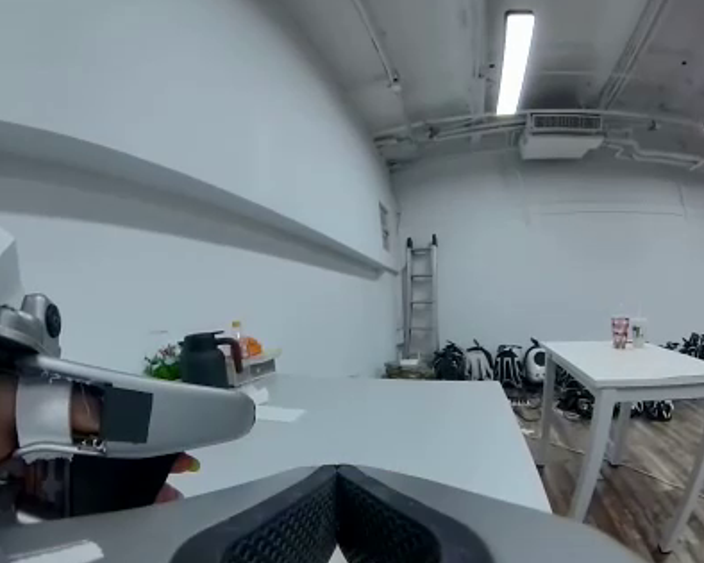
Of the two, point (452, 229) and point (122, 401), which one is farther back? point (452, 229)
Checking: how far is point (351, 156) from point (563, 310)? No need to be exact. approx. 3.0 meters
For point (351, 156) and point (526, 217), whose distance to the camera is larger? point (526, 217)
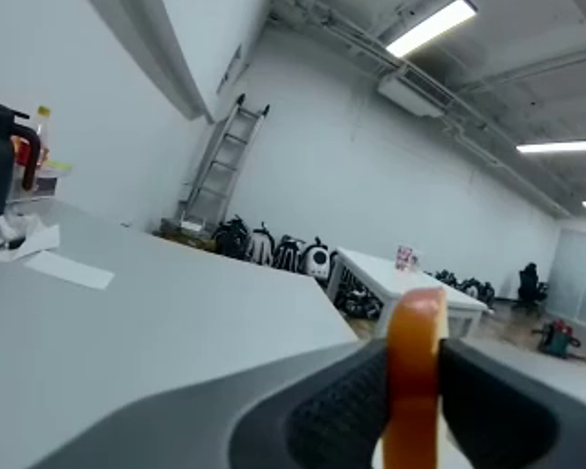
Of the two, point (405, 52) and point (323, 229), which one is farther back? point (323, 229)
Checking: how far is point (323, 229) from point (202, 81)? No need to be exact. approx. 2.4 meters
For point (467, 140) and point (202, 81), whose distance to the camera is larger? point (467, 140)
